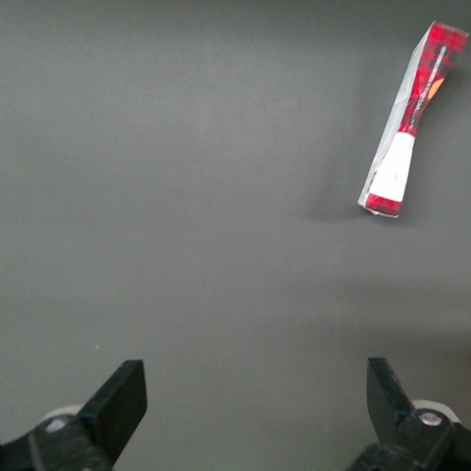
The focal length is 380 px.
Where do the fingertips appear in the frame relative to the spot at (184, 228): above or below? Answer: Below
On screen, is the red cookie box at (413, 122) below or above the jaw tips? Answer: Above
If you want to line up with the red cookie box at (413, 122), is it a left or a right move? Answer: Right
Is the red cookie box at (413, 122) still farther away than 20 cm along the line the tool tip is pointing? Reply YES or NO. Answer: YES
